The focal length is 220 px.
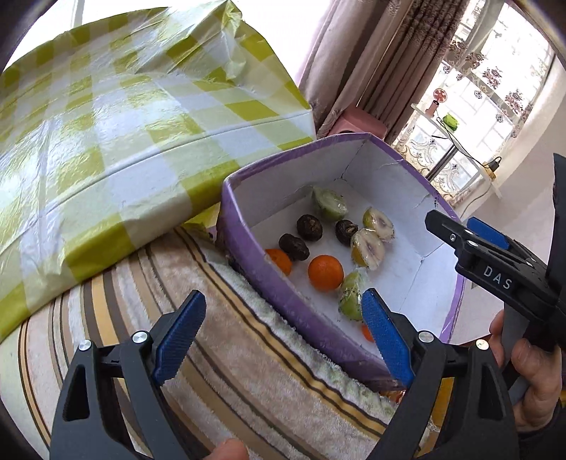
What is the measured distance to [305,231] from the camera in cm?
29.8

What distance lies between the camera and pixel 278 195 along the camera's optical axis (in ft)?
0.920

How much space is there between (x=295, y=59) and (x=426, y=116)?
28.66 inches

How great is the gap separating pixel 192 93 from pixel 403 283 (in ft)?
1.476

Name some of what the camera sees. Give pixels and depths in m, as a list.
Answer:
- purple box [248,255]: 0.156 m
- striped towel [265,372]: 0.106 m

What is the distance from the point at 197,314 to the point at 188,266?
6.1 centimetres

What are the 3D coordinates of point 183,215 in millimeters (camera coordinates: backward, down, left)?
(-164, -16, 82)

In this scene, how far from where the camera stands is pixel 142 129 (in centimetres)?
18.5

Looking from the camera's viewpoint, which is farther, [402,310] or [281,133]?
[402,310]

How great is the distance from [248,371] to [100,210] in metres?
0.159

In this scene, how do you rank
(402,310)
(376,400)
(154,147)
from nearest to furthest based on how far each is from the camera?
(376,400)
(154,147)
(402,310)

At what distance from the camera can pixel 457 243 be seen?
4.71 inches

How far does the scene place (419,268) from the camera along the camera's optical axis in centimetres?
35.2

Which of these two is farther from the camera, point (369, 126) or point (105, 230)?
point (369, 126)

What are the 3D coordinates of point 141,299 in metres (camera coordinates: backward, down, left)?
(-0.112, 0.041, 0.091)

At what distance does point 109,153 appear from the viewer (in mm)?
156

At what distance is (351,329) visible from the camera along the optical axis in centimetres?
25.0

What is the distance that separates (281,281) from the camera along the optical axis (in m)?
0.137
